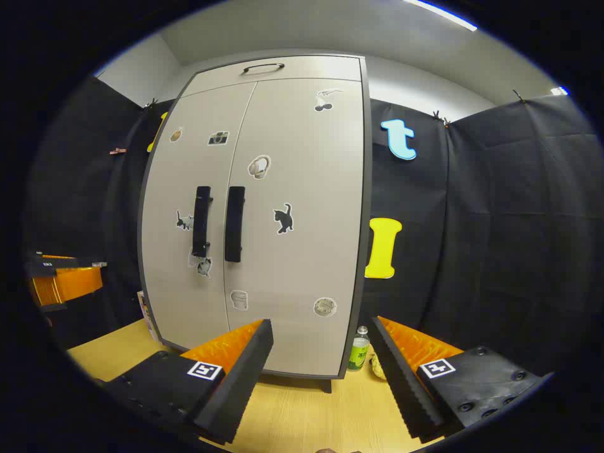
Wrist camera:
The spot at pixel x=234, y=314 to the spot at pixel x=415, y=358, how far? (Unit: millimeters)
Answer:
I get 396 millimeters.
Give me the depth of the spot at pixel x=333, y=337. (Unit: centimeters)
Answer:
It's 36.3 centimeters away.
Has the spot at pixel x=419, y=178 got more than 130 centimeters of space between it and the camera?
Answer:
No.
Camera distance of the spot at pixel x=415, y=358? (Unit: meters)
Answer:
The camera is 0.071 meters from the spot at pixel x=415, y=358.
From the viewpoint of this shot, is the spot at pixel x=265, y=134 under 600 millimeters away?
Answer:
Yes.
